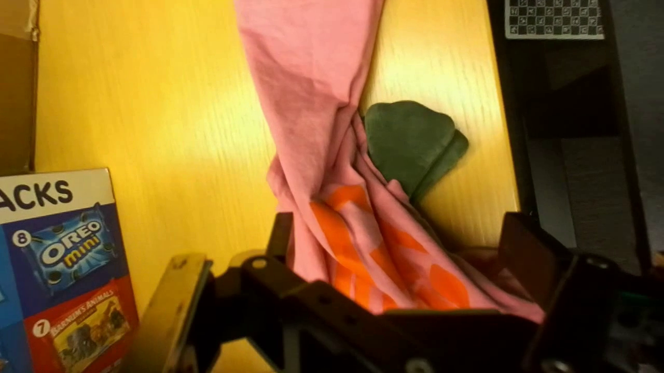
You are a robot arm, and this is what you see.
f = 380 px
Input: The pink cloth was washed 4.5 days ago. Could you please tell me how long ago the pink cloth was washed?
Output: 4.5 days ago
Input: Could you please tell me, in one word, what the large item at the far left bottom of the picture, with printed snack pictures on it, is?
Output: Box
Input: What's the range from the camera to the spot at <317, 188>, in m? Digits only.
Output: 0.252
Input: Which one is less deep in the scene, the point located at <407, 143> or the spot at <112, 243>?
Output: point located at <407, 143>
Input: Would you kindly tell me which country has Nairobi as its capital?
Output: Kenya
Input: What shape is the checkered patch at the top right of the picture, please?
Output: The checkered patch is rectangular.
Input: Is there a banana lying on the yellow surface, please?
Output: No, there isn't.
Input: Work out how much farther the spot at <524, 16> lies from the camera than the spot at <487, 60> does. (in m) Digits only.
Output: 0.604
